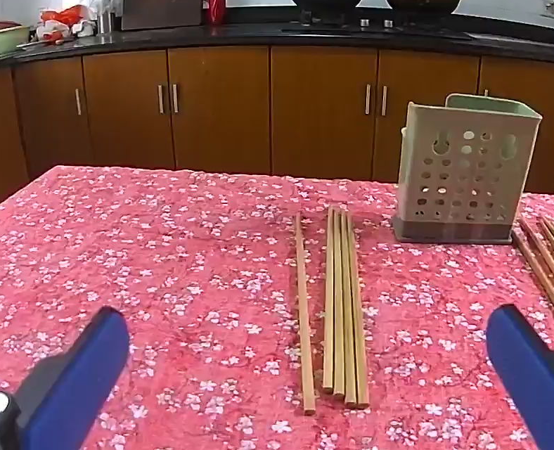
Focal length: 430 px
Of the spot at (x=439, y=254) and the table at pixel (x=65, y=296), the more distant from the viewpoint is the spot at (x=439, y=254).
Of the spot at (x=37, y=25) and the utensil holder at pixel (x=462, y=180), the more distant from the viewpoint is the spot at (x=37, y=25).
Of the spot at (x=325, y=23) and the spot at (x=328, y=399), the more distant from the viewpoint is the spot at (x=325, y=23).
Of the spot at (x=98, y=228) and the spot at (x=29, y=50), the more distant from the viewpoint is the spot at (x=29, y=50).
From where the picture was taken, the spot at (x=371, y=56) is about 1396 mm away.
